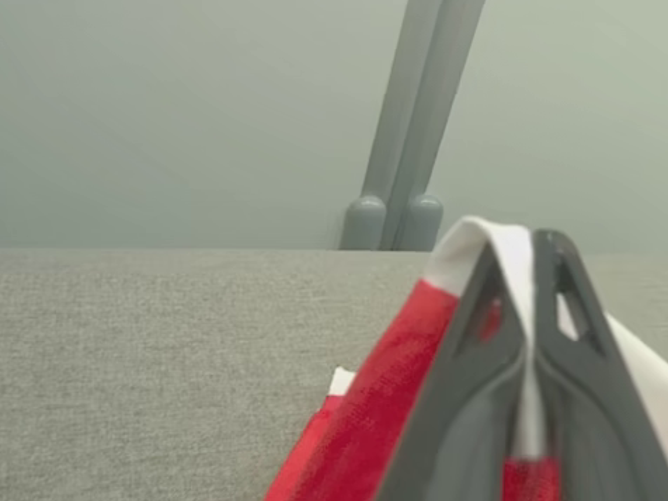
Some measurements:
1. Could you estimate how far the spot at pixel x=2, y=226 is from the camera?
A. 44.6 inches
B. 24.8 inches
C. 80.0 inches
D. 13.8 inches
B
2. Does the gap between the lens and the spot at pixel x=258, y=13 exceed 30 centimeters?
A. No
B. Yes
B
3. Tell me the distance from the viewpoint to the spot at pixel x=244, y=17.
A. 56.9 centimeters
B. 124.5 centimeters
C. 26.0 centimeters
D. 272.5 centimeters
A
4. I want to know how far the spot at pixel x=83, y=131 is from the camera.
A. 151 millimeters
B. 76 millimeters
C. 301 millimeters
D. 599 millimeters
D
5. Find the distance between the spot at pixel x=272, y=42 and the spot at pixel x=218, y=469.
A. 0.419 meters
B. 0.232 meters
A
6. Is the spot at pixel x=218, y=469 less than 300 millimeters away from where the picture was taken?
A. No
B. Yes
B
